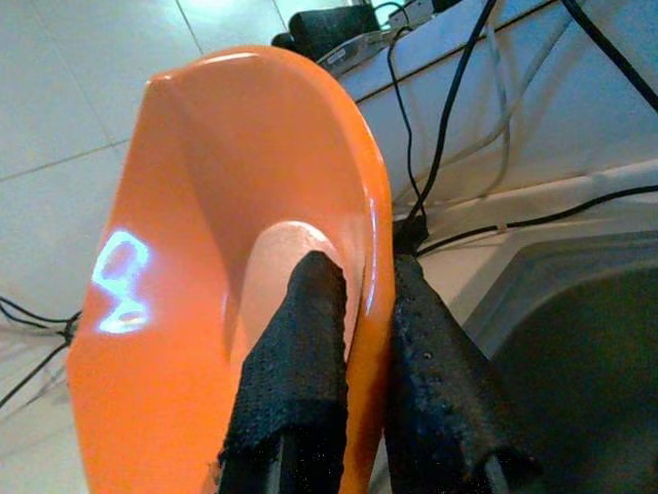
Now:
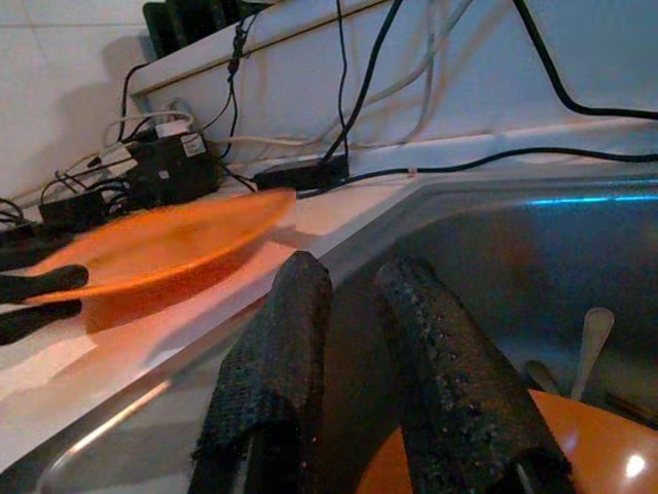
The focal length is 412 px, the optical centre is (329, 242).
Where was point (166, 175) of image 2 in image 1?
hidden
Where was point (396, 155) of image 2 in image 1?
[479, 210]
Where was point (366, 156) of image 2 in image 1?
[445, 215]
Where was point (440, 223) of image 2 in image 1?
[556, 297]
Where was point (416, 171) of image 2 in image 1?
[507, 226]
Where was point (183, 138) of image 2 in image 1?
hidden
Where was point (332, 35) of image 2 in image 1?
[393, 105]
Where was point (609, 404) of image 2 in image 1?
out of view
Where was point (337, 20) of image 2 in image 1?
[393, 88]
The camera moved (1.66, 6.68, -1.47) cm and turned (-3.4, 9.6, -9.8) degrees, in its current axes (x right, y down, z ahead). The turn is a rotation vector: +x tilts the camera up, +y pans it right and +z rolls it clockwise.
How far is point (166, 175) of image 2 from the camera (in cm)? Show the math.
Same point in image 1: hidden, so can't triangulate
Estimated depth ≈ 67.3 cm
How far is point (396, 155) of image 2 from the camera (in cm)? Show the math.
Same point in image 1: (479, 210)
Lens distortion: small
With the camera's turn undone = (479, 210) rotated by (3.4, -9.6, 9.8) degrees = (411, 207)
Parallax in y = 207 − 155 = 52 px
Pixels from centre = 207 − 242 = -35 px
Depth = (focal length × move down − pixels from centre × move ahead) ÷ parallax = (412 × 6.68 − (-35) × (-1.47)) ÷ 52 = (2752.16 − 51.45) ÷ 52 = 2700.71 ÷ 52 = 51.9 cm
